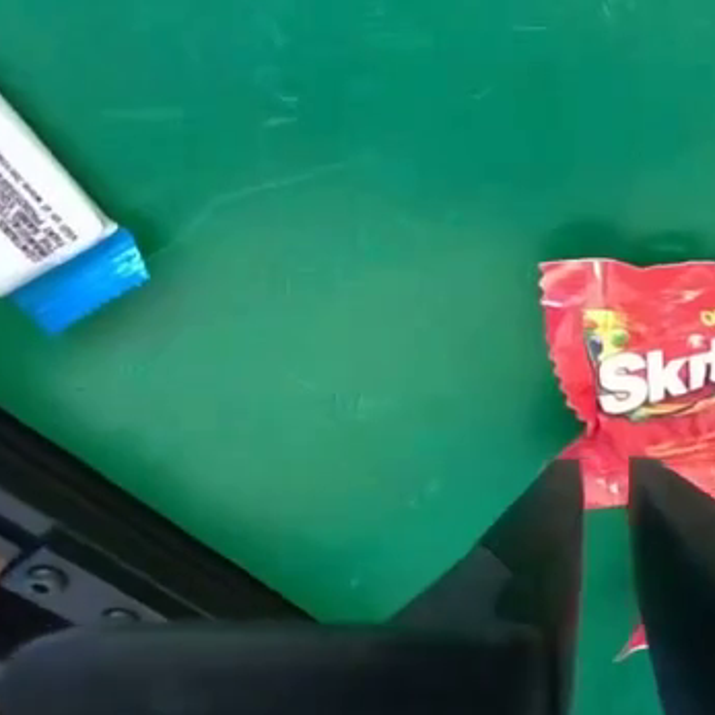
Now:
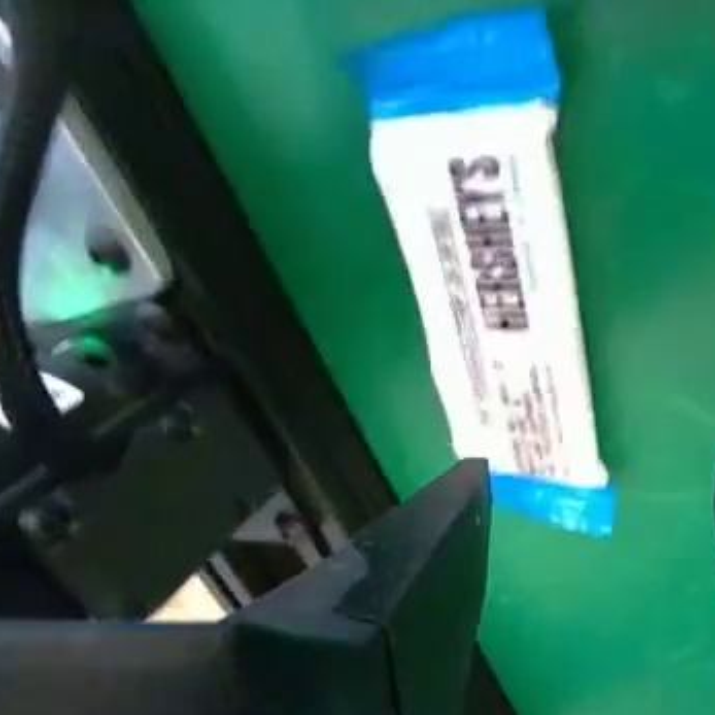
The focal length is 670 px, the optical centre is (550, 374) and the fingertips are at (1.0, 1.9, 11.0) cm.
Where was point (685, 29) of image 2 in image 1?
out of view
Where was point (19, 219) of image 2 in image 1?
out of view
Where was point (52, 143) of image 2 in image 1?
out of view
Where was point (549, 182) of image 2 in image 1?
out of view
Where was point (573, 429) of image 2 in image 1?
[37, 175]
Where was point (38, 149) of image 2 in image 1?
out of view
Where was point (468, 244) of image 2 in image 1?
out of view
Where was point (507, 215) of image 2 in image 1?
out of view
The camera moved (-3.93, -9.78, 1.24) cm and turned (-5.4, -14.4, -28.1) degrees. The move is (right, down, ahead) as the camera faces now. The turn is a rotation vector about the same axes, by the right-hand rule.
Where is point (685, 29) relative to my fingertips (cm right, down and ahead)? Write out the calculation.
Match in image 1: out of view, so can't triangulate
Depth by eye ≈ 9.3 cm
Right of the camera = (x - centre x) × depth / focal length = (685 - 550) × 9.3 / 670 = 1.9 cm
Down from the camera = (y - centre y) × depth / focal length = (29 - 374) × 9.3 / 670 = -4.8 cm
From the fingertips = (right, down, depth) - fingertips = (1.9, -4.8, 9.3) - (1.0, 1.9, 11.0) = (0.9, -6.7, -1.7) cm
Between the fingers? no
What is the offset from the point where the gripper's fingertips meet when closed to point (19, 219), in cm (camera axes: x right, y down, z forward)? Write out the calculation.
Match in image 1: out of view, so can't triangulate
Depth by eye ≈ 11.5 cm
Right of the camera ≈ -9.3 cm
Down from the camera ≈ -2.7 cm
From the fingertips = (right, down, depth) - fingertips = (-9.3, -2.7, 11.5) - (1.0, 1.9, 11.0) = (-10.3, -4.6, 0.5) cm
Between the fingers? no
